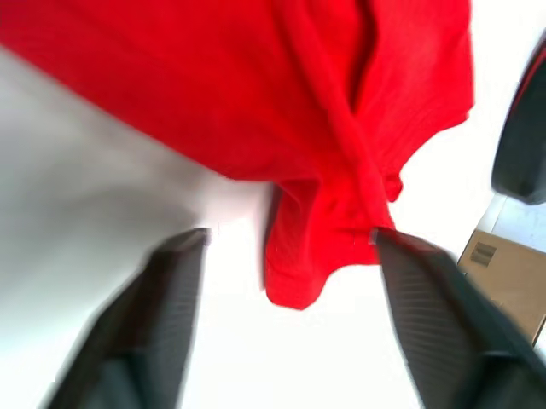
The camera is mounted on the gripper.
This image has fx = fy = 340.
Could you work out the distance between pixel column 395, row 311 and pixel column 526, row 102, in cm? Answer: 32.0 cm
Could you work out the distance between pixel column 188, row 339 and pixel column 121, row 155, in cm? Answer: 4.9 cm
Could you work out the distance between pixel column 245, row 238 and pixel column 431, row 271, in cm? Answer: 6.5 cm
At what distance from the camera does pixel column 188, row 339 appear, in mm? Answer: 81 mm
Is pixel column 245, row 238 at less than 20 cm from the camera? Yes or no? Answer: Yes
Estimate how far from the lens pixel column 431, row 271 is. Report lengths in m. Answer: 0.070 m
